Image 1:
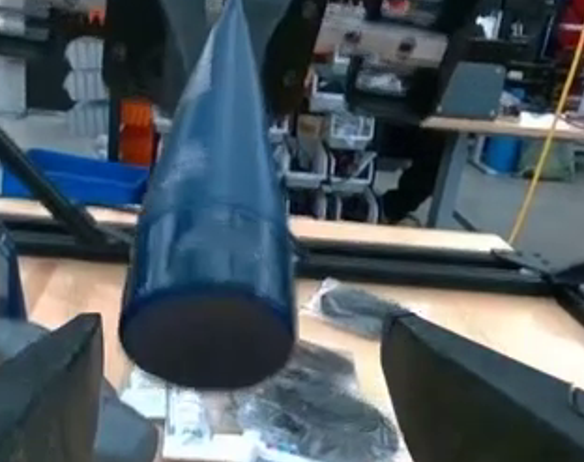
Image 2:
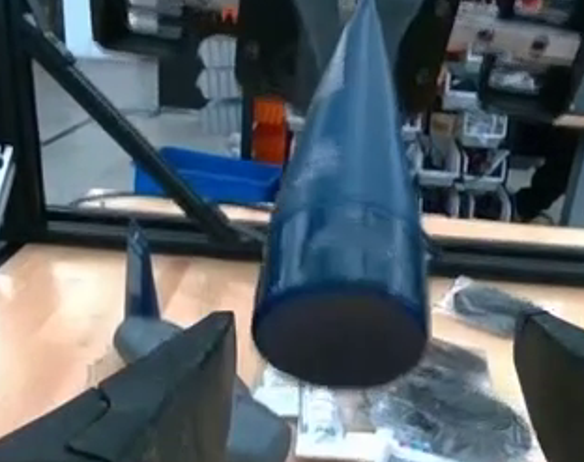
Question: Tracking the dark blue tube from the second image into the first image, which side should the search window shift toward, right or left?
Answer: left

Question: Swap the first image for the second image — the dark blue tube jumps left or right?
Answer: right

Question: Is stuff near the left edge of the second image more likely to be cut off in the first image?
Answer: yes

